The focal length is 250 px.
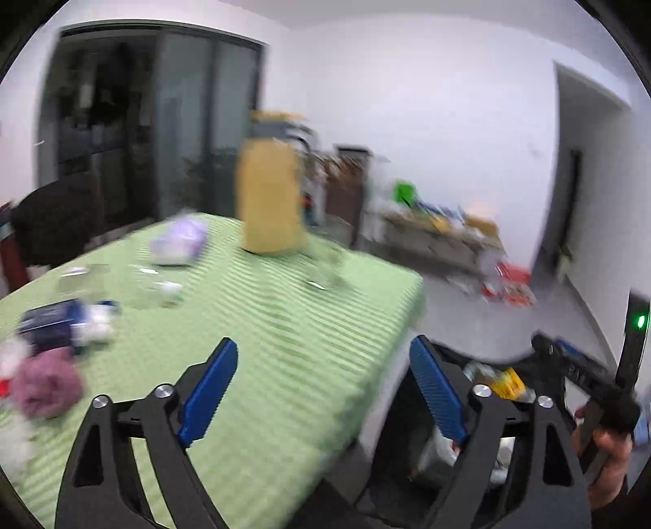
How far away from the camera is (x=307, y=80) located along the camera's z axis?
7.366 ft

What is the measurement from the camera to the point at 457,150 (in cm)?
180.9

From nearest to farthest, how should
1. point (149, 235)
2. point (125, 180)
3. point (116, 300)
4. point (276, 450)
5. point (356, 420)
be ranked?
point (276, 450), point (356, 420), point (116, 300), point (149, 235), point (125, 180)

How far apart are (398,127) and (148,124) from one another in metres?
2.27

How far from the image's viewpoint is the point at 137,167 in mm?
2390

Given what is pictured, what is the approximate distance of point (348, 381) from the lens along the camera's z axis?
25.7cm

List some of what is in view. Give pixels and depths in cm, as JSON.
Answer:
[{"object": "green checked tablecloth", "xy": [285, 326], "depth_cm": 33.4}]

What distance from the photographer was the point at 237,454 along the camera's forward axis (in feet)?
0.55

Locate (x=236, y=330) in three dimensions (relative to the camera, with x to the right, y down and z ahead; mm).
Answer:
(-116, 76, 316)

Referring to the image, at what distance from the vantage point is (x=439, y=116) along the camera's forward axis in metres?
1.76

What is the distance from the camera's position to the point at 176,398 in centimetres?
6.4

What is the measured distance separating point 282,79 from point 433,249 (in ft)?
8.51

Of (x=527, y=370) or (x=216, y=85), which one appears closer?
(x=527, y=370)

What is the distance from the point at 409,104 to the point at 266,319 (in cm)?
240.4

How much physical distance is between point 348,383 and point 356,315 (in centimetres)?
12.7

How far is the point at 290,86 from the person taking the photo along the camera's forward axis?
237.3 cm

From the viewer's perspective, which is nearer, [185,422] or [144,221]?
[185,422]

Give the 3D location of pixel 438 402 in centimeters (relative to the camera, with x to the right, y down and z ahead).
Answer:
(4.2, 4.8, 7.7)
